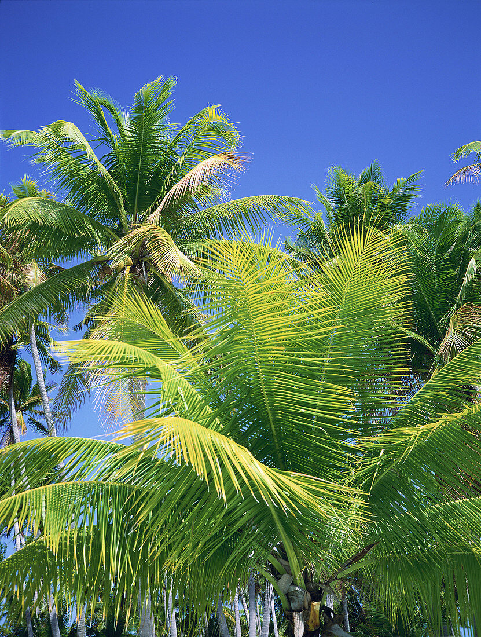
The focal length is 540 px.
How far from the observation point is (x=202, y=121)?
36.7 ft

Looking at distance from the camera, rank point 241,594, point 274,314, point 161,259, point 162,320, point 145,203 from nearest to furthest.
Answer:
point 274,314 → point 162,320 → point 161,259 → point 145,203 → point 241,594

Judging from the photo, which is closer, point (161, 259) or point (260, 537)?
point (260, 537)

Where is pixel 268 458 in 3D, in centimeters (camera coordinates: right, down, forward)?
(25, 125, 485)

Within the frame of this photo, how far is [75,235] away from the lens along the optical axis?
1056 centimetres

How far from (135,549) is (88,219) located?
7.17 metres

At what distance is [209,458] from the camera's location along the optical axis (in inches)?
115

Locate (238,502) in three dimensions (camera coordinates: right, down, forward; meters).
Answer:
(-0.02, 1.46, 4.30)

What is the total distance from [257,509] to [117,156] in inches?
343

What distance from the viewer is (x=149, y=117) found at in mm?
10773

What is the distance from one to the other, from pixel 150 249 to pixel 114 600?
20.6 feet

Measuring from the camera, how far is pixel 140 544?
15.6ft

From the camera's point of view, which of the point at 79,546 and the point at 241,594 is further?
the point at 241,594

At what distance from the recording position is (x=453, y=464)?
14.9 feet

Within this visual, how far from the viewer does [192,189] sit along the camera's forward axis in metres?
10.5

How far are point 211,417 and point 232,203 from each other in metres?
7.76

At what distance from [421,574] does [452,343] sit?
18.6 feet

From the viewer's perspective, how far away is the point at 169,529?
14.4 ft

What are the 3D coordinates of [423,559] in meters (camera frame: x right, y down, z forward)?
(1.63, 2.13, 4.81)

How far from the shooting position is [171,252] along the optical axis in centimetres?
924

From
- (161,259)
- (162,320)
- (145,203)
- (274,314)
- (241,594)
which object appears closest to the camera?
(274,314)

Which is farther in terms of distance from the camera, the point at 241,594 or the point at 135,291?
the point at 241,594

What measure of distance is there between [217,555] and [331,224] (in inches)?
469
